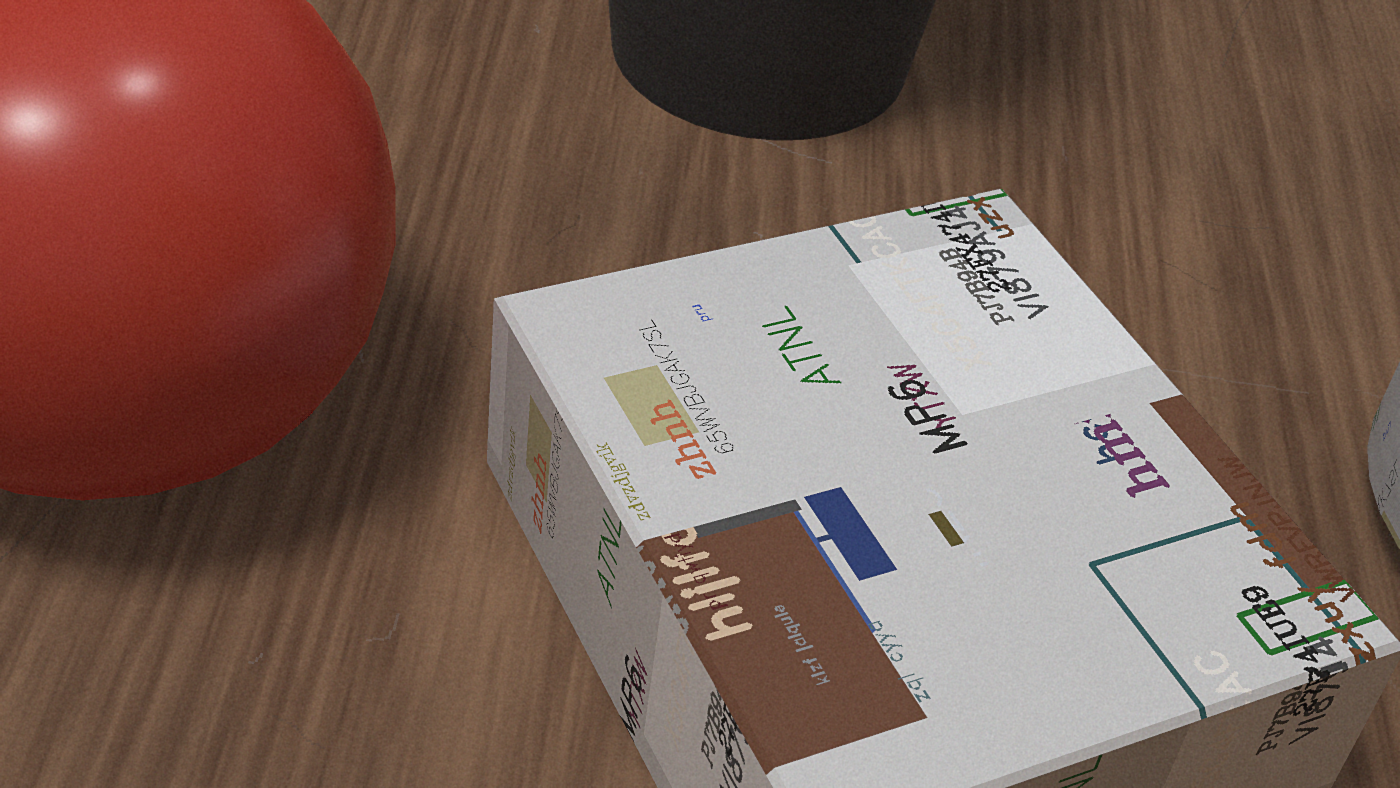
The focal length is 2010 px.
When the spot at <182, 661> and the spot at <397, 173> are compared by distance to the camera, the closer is the spot at <182, 661>.
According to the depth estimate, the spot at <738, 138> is 0.31 metres from the camera.
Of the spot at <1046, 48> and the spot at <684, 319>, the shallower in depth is the spot at <684, 319>.
